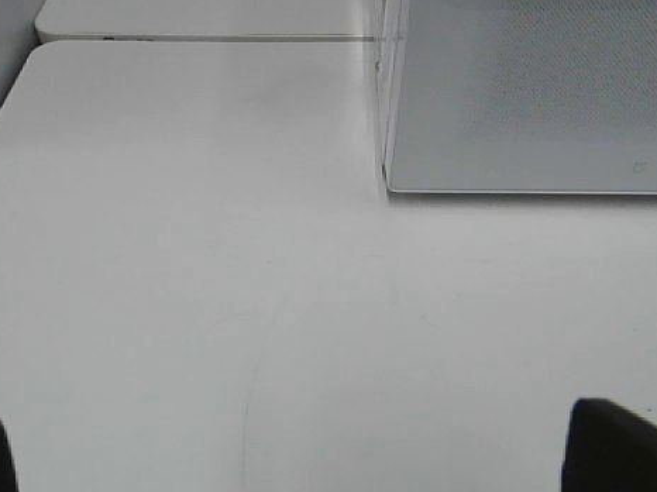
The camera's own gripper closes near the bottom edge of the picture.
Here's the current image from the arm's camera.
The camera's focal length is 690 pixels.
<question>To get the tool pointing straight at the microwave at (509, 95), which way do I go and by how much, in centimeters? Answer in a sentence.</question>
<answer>The offset is 14.6cm to the right and 3.8cm up.</answer>
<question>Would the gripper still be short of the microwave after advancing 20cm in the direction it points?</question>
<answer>Yes.</answer>
